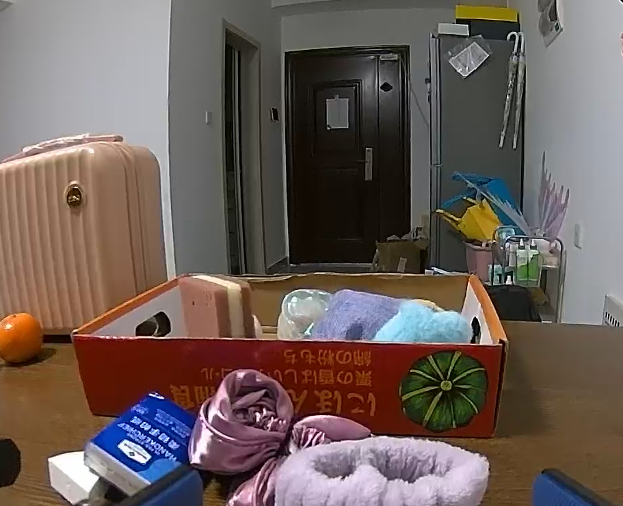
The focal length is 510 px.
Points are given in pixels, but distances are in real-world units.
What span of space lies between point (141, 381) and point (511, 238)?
187.6 cm

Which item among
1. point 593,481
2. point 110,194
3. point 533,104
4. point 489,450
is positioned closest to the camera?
point 593,481

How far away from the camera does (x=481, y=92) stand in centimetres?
281.6

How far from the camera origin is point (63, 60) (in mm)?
2838

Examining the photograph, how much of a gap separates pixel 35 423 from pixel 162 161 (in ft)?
8.567

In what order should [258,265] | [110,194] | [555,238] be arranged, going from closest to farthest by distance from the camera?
[110,194]
[555,238]
[258,265]

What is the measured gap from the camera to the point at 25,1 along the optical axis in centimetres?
284.5

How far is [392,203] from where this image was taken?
4.761 m

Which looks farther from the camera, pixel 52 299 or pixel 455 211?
pixel 455 211

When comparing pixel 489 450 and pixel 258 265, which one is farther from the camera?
pixel 258 265

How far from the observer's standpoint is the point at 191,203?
3.119 meters

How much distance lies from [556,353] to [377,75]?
448.2 centimetres

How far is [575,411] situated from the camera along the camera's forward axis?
34.6 cm

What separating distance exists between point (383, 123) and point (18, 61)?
10.414ft

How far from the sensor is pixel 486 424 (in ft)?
1.032

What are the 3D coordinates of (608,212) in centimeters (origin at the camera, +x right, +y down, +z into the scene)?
(88.4, -15.6, 135.4)

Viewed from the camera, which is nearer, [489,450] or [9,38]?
[489,450]

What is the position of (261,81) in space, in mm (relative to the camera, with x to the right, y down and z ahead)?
(-447, -1482, 4206)

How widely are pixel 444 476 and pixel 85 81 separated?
10.628ft

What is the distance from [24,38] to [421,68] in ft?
10.953

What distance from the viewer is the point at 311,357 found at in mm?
329

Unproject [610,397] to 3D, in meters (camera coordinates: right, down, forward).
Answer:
(0.251, 0.114, 0.363)

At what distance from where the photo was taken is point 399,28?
4417mm
